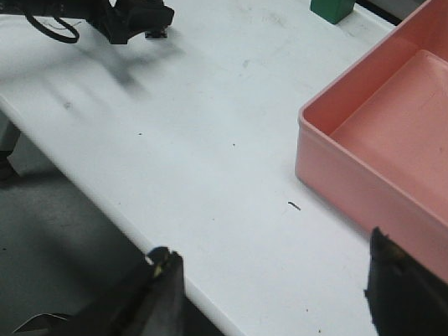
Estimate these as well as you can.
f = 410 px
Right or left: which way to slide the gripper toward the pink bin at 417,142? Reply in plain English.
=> The pink bin at 417,142 is positioned to the gripper's right.
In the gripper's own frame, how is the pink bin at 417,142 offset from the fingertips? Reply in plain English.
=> Measured from the fingertips in the tool frame, the pink bin at 417,142 lies 17.7 cm right, 8.2 cm down and 37.8 cm forward.
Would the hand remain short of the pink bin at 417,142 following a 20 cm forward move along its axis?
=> yes
